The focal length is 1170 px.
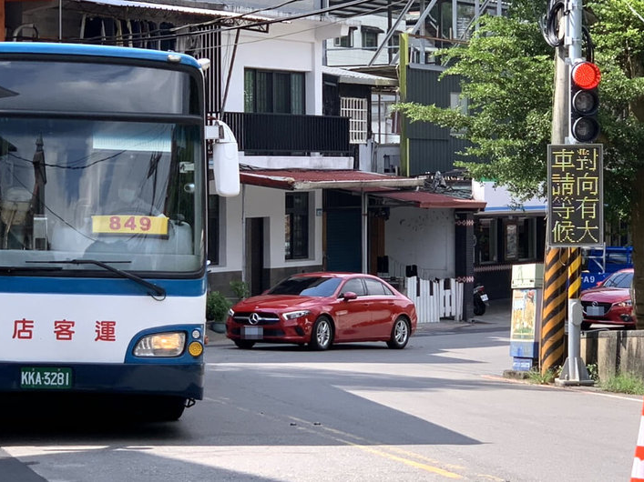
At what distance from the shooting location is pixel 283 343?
21.8m

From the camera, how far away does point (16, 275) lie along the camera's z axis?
9.22m

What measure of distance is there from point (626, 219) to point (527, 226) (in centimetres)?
2120

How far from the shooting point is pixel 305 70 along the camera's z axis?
32005 millimetres

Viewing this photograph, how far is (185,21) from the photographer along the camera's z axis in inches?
1068

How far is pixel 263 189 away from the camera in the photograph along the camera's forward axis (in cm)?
3062

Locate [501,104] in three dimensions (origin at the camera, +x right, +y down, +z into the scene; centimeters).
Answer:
(277, -212, 1812)

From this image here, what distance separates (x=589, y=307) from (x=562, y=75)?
12.0m

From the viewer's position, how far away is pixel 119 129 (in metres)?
9.60

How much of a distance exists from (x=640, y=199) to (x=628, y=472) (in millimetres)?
9661

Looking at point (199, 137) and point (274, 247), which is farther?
point (274, 247)

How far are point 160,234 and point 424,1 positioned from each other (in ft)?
101

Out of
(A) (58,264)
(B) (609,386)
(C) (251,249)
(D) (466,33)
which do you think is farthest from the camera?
(D) (466,33)

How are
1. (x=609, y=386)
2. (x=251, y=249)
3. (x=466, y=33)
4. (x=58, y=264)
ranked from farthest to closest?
(x=466, y=33) > (x=251, y=249) > (x=609, y=386) > (x=58, y=264)

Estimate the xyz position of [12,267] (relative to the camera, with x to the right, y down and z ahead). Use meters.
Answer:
(-2.42, 0.21, 9.21)

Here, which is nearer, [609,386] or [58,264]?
[58,264]

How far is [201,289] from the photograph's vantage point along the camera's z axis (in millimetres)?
9579

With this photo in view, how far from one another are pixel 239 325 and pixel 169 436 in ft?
37.8

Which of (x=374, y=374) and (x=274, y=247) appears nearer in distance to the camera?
(x=374, y=374)

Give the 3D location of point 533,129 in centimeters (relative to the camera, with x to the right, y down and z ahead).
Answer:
(320, -169, 1777)

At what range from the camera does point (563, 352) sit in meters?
16.8

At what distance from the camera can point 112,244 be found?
9.38m

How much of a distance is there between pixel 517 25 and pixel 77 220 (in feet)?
35.8
